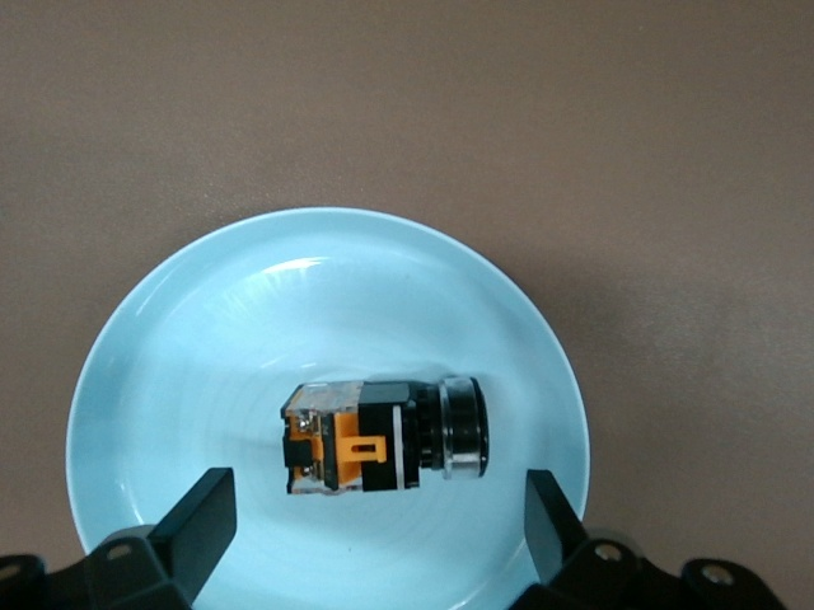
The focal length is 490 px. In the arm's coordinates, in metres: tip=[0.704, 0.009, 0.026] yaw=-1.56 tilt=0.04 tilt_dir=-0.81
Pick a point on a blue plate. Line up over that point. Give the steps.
Blue plate: at (293, 298)
Going straight down, the gripper lands at: (380, 496)
Gap right in the picture ≈ -0.031 m
Gap up in the picture ≈ 0.066 m
Picture right, in the arm's axes = (cos(yaw), sin(yaw)) = (cos(-1.56), sin(-1.56)) = (0.011, -1.000)
Picture up, in the arm's axes = (-sin(yaw), cos(yaw)) = (1.000, 0.011)
Move = gap right * picture right + gap up * picture up = -0.031 * (0.011, -1.000) + 0.066 * (1.000, 0.011) = (0.066, 0.032) m
Goal = tip + move = (0.704, 0.009) + (0.066, 0.032) = (0.770, 0.041) m
Distance to move = sqrt(0.066^2 + 0.032^2) = 0.073 m
Lined up to begin with (within 0.02 m)? 0.073 >= 0.02, so no
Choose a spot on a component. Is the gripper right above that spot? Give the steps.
Component: at (358, 435)
Going straight down, the gripper lands at: (380, 496)
Gap right in the picture ≈ -0.007 m
Gap up in the picture ≈ 0.023 m
Picture right, in the arm's axes = (cos(yaw), sin(yaw)) = (cos(-1.56), sin(-1.56)) = (0.011, -1.000)
Picture up, in the arm's axes = (-sin(yaw), cos(yaw)) = (1.000, 0.011)
Move = gap right * picture right + gap up * picture up = -0.007 * (0.011, -1.000) + 0.023 * (1.000, 0.011) = (0.023, 0.007) m
Goal = tip + move = (0.704, 0.009) + (0.023, 0.007) = (0.727, 0.016) m
Distance to move = sqrt(0.023^2 + 0.007^2) = 0.024 m
Lined up (within 0.02 m)? 0.024 >= 0.02, so no
